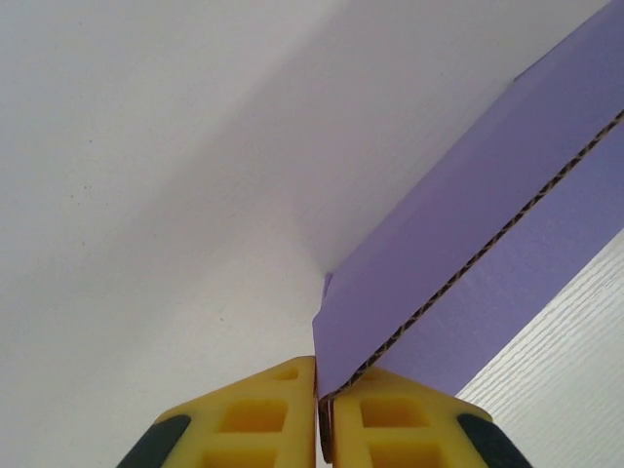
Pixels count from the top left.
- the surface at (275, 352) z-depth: 8.4 inches.
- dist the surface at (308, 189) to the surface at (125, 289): 4.7 inches.
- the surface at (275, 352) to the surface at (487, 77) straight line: 7.5 inches.
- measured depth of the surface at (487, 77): 8.1 inches.
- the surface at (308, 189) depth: 8.4 inches.
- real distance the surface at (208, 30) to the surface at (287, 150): 3.3 inches.
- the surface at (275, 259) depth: 8.4 inches.
